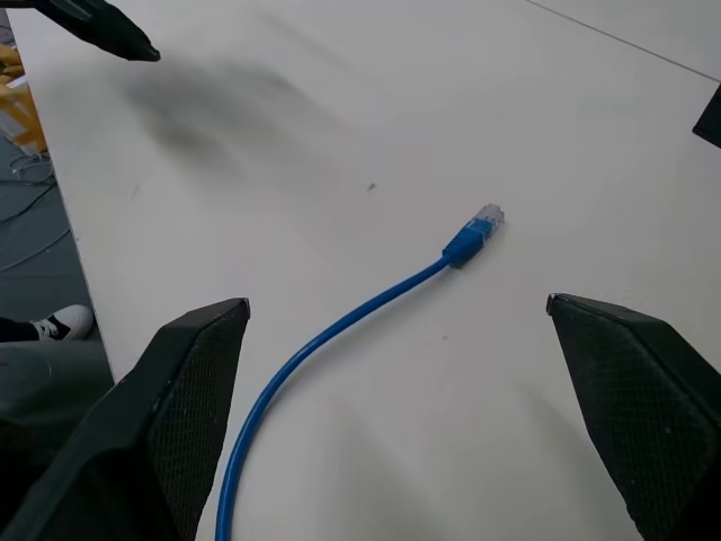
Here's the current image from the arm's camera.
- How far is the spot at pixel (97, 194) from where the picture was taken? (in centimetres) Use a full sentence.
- From the lens, the spot at pixel (97, 194) is about 27.7 cm away.
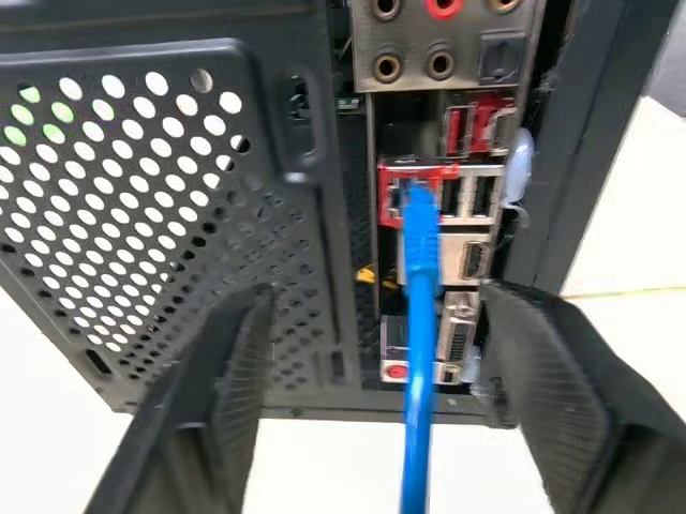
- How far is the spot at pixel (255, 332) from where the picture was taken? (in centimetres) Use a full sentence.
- From the lens, the spot at pixel (255, 332) is about 8.4 cm away.
